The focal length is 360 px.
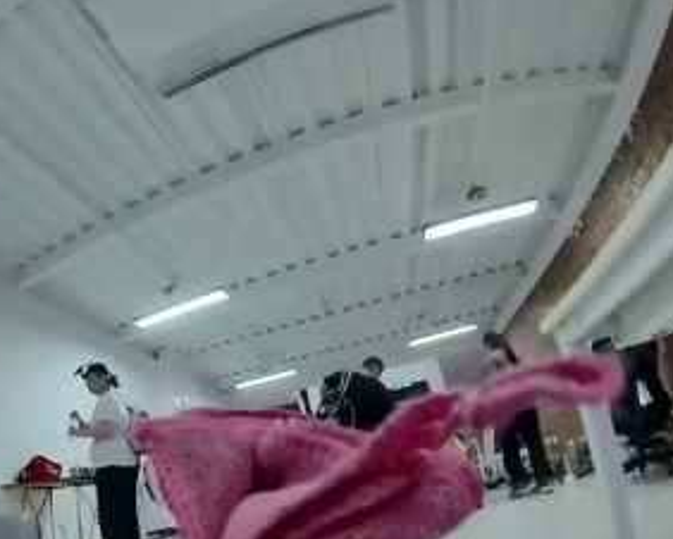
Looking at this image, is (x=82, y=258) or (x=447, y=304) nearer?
(x=82, y=258)

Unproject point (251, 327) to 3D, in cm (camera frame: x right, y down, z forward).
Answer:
(-123.5, 84.1, 520.6)

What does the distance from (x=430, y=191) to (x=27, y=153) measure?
11.419 ft

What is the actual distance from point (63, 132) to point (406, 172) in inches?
111.18

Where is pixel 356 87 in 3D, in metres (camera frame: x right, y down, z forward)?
(0.180, -1.303, 2.637)

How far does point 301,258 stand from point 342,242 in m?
0.491

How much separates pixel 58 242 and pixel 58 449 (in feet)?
6.808

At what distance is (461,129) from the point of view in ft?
10.379

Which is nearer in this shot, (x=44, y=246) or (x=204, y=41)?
(x=204, y=41)

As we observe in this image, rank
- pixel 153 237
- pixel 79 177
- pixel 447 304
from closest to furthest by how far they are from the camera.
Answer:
1. pixel 79 177
2. pixel 153 237
3. pixel 447 304

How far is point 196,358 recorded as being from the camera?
5565 millimetres

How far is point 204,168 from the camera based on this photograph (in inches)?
110.74

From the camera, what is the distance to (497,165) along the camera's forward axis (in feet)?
11.846

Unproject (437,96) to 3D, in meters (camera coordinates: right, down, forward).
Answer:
(0.784, -1.308, 2.802)

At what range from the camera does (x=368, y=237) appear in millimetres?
4177

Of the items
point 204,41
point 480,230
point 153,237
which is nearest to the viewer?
point 204,41

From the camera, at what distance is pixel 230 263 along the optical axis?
12.829ft

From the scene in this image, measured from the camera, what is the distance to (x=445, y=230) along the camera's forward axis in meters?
3.594

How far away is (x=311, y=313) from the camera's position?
5289 mm

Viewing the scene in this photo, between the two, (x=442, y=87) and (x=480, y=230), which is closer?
(x=442, y=87)

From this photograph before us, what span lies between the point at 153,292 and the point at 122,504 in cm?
261.7

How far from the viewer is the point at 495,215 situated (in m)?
3.582

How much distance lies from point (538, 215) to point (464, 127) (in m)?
1.764
